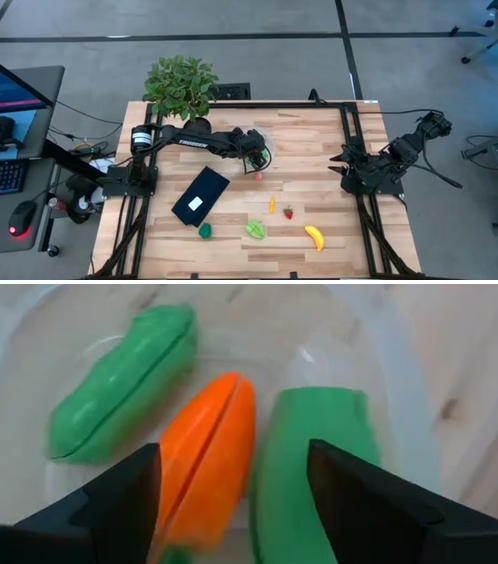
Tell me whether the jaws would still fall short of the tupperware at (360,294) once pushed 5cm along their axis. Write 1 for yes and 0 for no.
1
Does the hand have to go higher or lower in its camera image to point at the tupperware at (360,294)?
up
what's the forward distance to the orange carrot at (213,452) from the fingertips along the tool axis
1.2cm
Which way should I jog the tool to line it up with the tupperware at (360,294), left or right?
right
